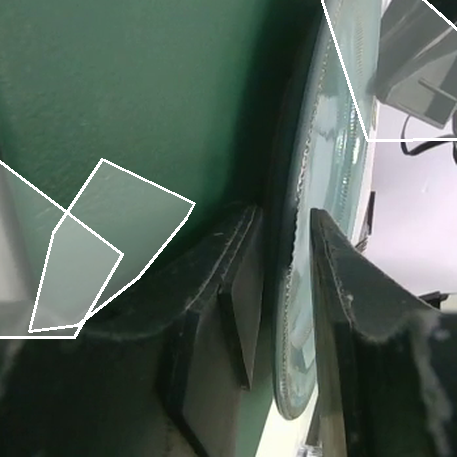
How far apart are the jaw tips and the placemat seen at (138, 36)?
The Euclidean distance from the gripper fingertips to the placemat seen at (138, 36) is 72 millimetres.
